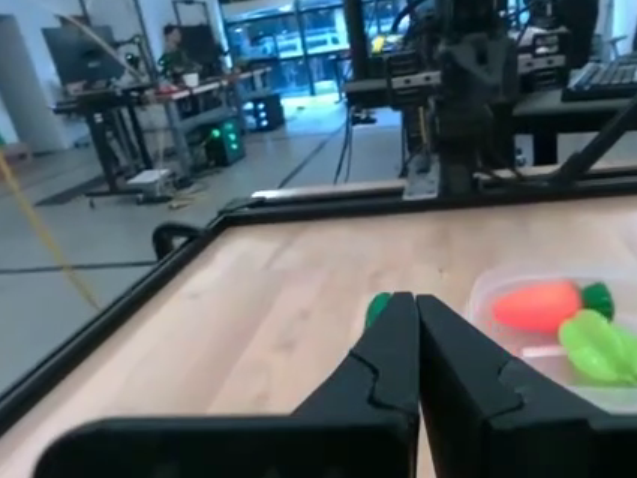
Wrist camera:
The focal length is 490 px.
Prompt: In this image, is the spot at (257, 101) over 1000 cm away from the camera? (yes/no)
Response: no

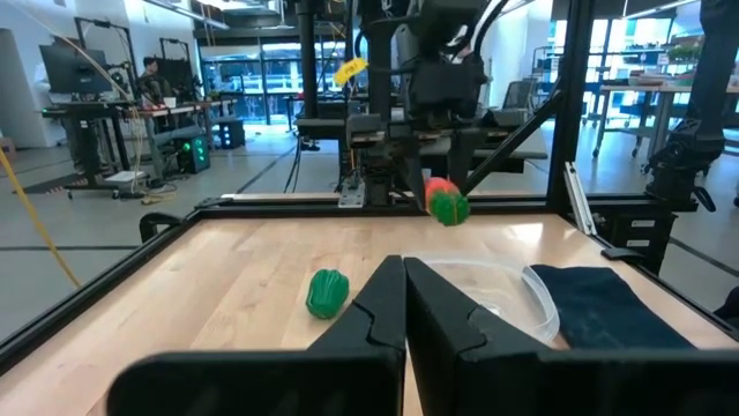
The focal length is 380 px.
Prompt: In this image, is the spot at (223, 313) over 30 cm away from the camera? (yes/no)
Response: yes

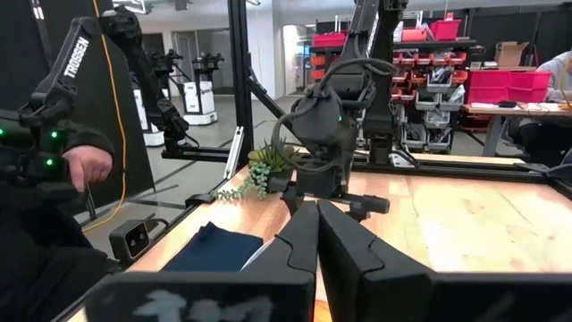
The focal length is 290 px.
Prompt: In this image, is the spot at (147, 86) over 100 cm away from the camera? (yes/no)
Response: no

